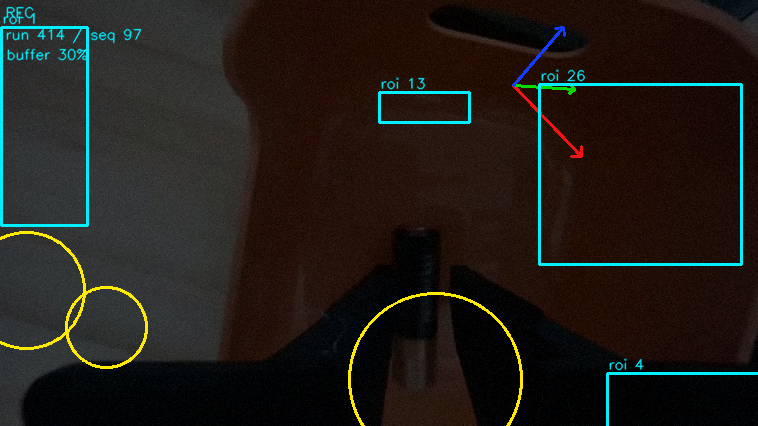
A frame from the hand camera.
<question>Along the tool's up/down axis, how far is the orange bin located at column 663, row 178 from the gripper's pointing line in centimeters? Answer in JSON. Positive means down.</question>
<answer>{"down_cm": -3.2}</answer>
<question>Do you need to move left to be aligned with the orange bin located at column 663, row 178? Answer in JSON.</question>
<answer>{"answer": false}</answer>
